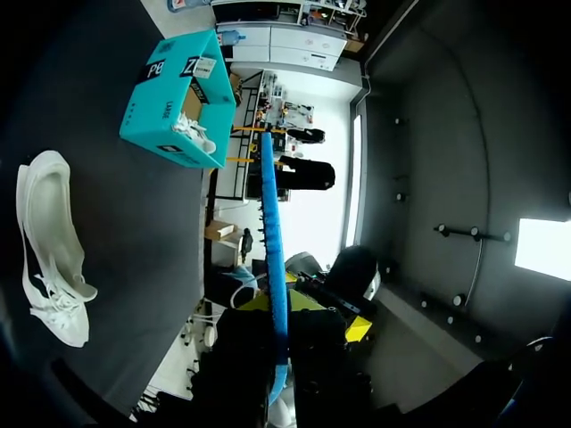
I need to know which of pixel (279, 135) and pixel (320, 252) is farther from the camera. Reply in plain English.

Pixel (320, 252) sits farther back.

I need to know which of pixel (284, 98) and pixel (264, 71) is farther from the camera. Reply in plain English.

Pixel (284, 98) sits farther back.

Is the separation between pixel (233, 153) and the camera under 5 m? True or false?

True

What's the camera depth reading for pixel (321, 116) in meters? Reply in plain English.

It's roughly 3.28 m from the lens.

